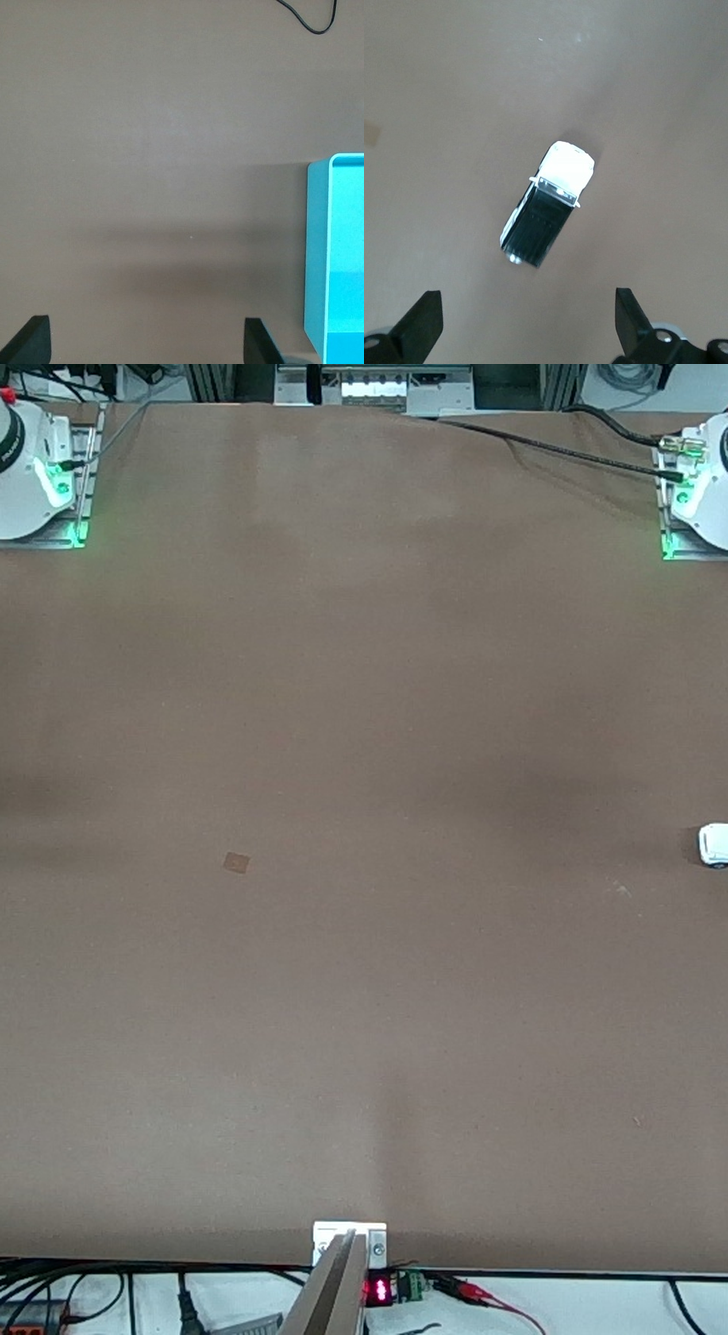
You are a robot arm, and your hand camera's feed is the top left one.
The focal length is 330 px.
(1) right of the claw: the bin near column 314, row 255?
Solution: yep
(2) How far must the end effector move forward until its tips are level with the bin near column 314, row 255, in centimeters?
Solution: The bin near column 314, row 255: 34.9 cm.
